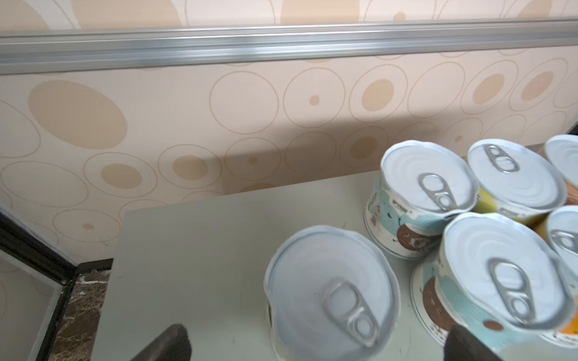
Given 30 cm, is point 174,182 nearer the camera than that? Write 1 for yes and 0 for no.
0

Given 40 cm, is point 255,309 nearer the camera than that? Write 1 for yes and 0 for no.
1

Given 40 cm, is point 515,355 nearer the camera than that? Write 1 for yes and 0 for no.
1

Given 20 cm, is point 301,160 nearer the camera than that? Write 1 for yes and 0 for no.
0

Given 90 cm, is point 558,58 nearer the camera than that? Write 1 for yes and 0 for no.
1

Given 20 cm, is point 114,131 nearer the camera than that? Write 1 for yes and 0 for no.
0

